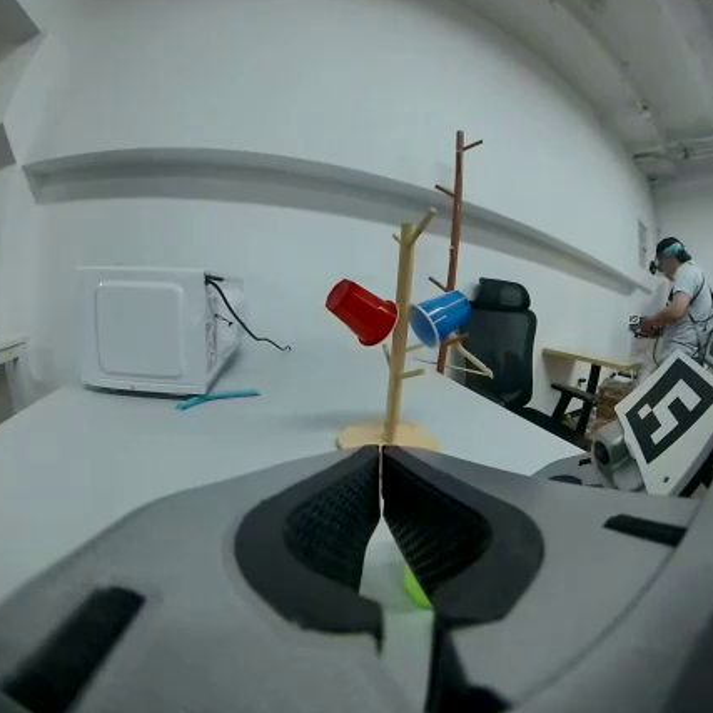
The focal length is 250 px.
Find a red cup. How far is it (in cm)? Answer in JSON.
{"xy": [368, 314], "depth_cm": 31.5}
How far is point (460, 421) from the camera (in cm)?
47.6
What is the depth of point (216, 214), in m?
0.89
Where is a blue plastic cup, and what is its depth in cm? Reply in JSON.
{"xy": [434, 318], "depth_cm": 33.3}
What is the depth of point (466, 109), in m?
1.07
